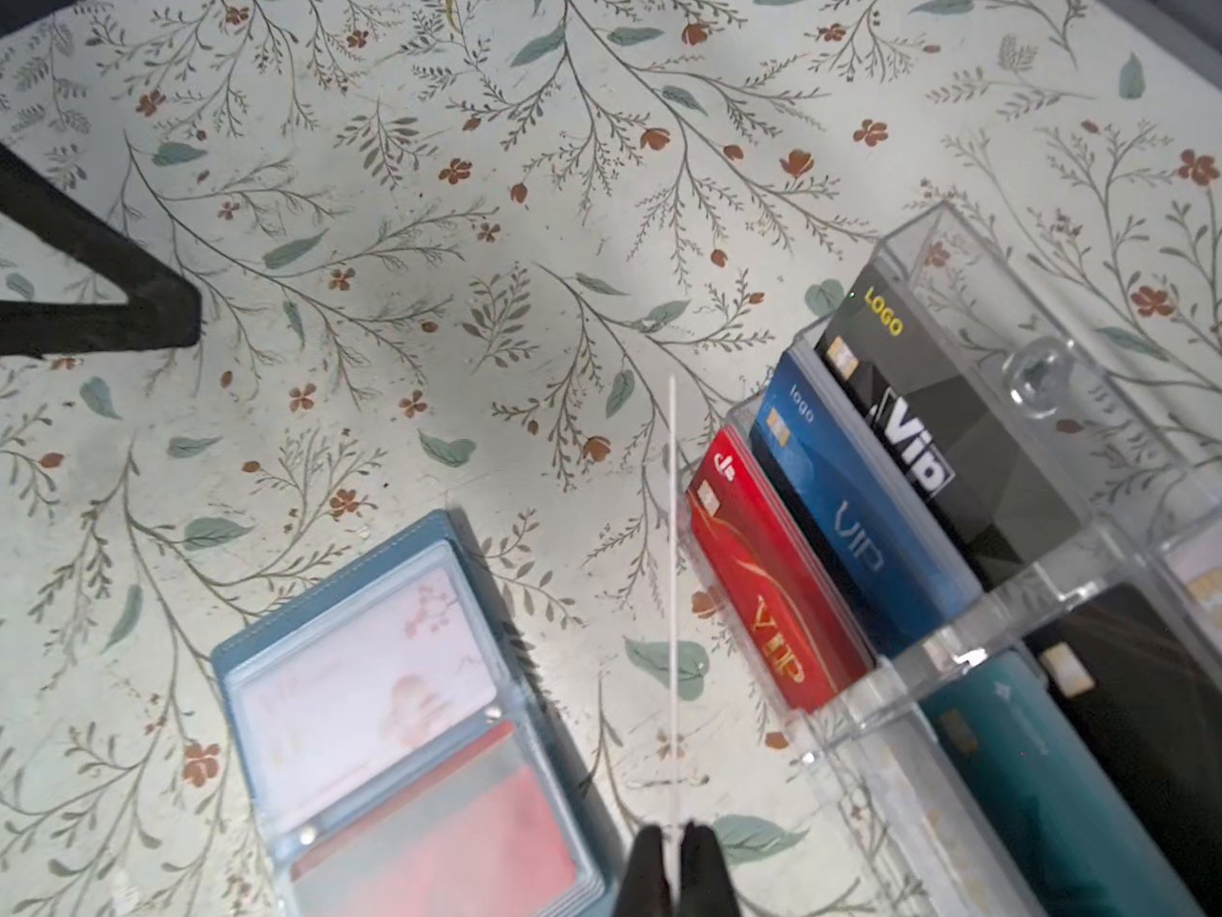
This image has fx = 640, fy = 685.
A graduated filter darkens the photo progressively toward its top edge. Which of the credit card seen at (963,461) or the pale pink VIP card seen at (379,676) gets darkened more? The credit card
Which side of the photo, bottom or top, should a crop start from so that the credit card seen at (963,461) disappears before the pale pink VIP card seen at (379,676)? Top
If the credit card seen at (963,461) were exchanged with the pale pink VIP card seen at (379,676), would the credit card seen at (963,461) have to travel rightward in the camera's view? No
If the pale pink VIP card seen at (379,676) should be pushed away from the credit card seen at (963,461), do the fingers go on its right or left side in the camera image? Right
